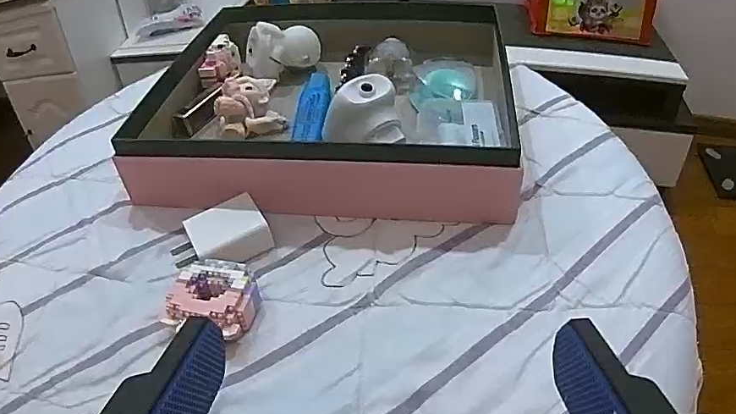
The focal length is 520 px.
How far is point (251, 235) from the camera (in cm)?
31.6
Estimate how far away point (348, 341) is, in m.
0.274
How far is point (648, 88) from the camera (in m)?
1.161
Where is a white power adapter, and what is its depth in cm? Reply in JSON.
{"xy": [228, 231], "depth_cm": 31.5}
